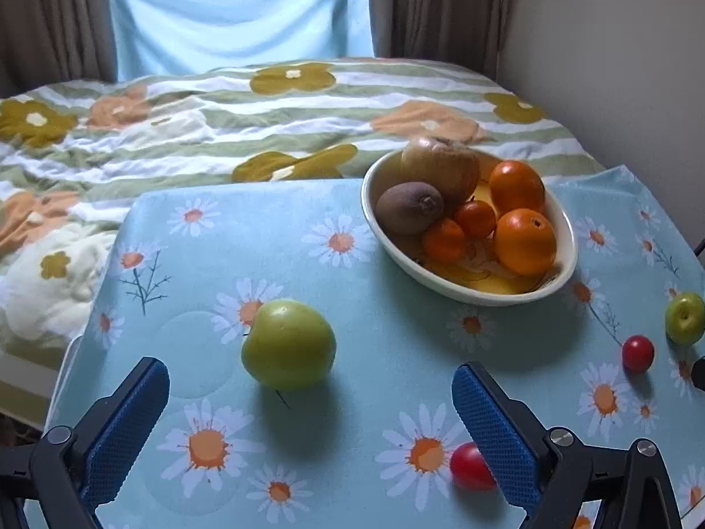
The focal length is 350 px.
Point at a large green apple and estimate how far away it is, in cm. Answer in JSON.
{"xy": [288, 344], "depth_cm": 18.5}
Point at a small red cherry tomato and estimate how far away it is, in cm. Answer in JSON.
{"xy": [470, 466], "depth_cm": 15.4}
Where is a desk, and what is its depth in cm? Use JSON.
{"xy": [213, 211], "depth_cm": 33.1}
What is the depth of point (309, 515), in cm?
16.0
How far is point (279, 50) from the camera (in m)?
1.32
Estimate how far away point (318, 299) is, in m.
0.26
